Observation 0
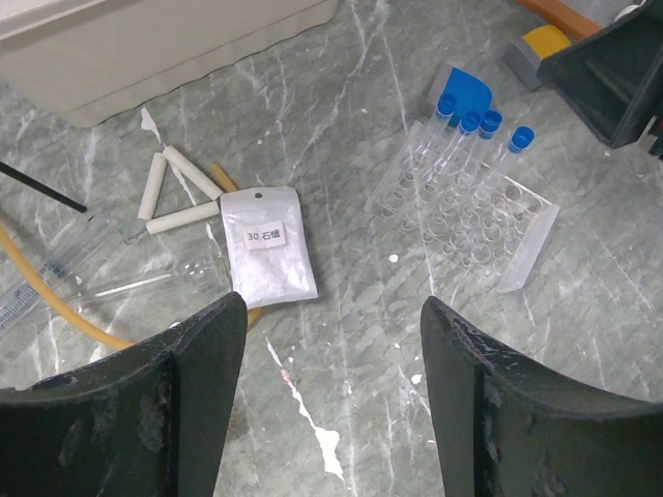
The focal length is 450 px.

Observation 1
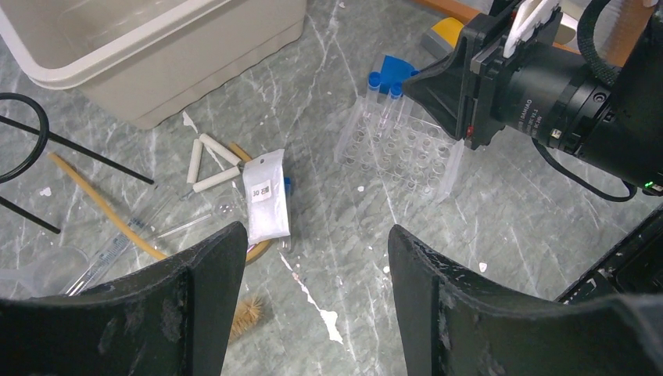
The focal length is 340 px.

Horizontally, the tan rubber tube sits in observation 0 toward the left.
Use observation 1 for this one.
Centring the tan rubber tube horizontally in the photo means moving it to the right.
